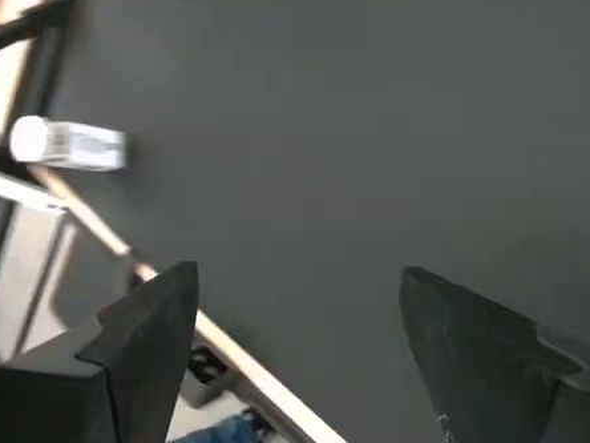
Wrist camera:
Ignoring sideways offset, the white lid is ahead of the fingertips along the gripper's pointing direction by 326 millimetres.
In the gripper's forward direction, the gap from the tips to the white-lidded jar measures 335 millimetres.
Aligning the TCP with the white lid requires a shift to the left.
To reach the white-lidded jar, the hand has to go left.
